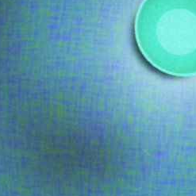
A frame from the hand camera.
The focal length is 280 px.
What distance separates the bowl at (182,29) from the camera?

37.3 centimetres

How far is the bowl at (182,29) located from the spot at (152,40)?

4.7 centimetres

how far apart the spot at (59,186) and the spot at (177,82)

24.4 centimetres

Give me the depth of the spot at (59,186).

42.8 centimetres

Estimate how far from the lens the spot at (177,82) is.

38.5 centimetres

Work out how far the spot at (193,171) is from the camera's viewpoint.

39.4 centimetres

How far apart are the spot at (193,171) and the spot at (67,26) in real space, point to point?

28.8 centimetres

